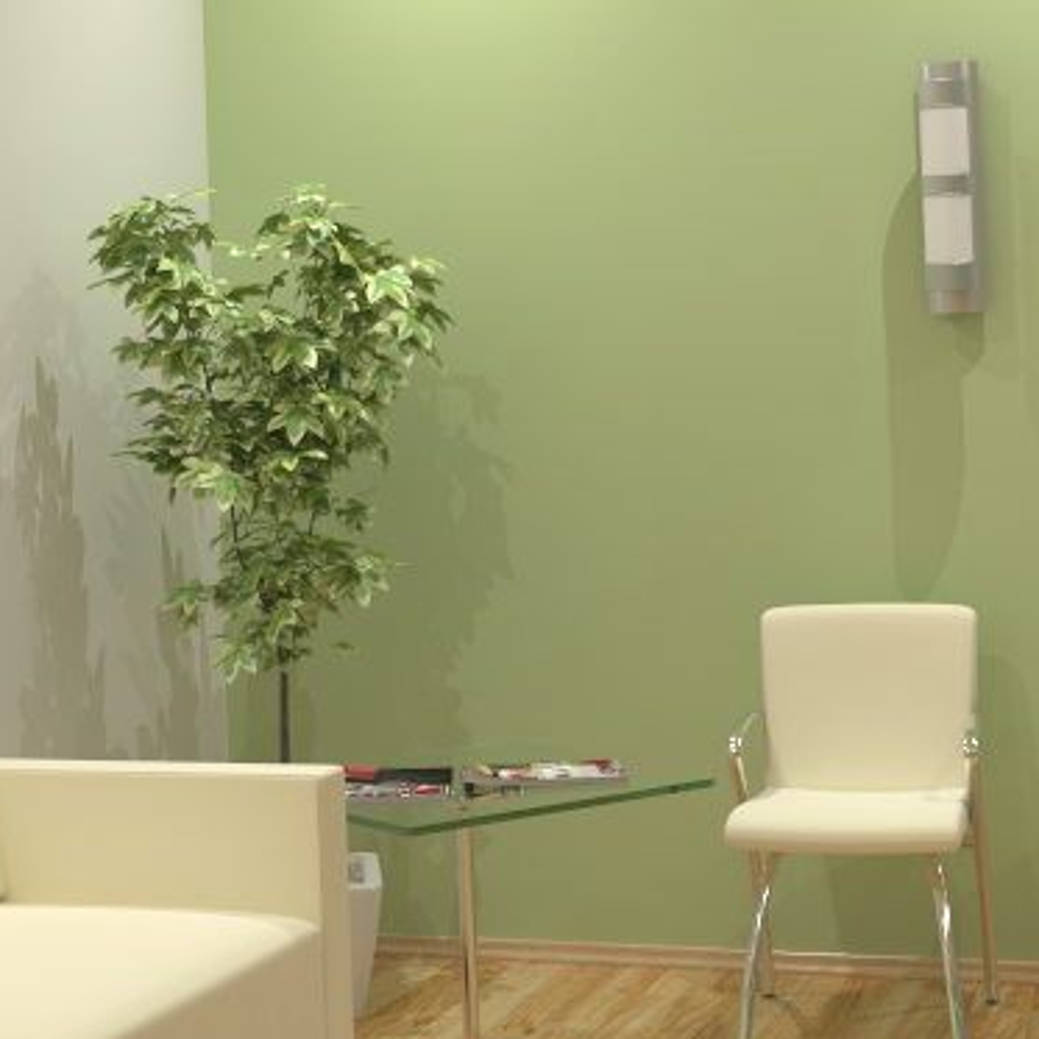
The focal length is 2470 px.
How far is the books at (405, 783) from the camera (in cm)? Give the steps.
Endpoints: (344, 783), (452, 783)
Physical span ≈ 21.6 cm
Span in pixels = 452 - 344 = 108 px
Depth = focal length * physical span / span in pixels = 2470 * 21.6 / 108 = 494.0 cm
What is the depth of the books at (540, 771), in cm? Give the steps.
Endpoints: (457, 778), (625, 769)
Physical span ≈ 34.2 cm
Span in pixels = sqrt((625 - 457)^2 + (778 - 769)^2) = 168 px
Depth = focal length * physical span / span in pixels = 2470 * 34.2 / 168 = 502.8 cm
